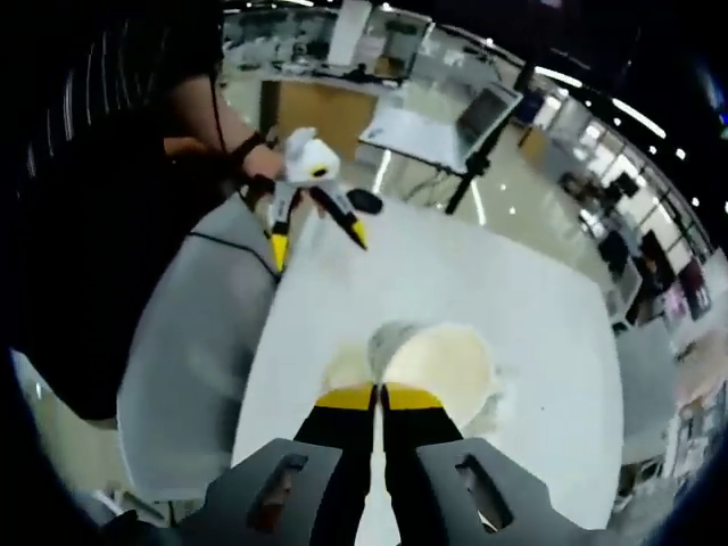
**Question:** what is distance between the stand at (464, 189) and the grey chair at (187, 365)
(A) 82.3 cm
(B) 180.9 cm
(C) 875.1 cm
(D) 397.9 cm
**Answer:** (A) 82.3 cm

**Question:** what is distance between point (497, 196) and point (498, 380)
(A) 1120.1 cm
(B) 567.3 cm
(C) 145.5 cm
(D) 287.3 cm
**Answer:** (D) 287.3 cm

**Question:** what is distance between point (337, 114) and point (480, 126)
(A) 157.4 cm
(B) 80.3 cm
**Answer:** (A) 157.4 cm

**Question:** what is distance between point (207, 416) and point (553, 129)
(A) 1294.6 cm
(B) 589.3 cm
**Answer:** (B) 589.3 cm

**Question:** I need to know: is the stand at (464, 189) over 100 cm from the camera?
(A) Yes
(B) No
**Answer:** (B) No

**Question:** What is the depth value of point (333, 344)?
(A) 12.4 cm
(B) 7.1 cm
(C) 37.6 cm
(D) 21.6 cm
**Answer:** (C) 37.6 cm

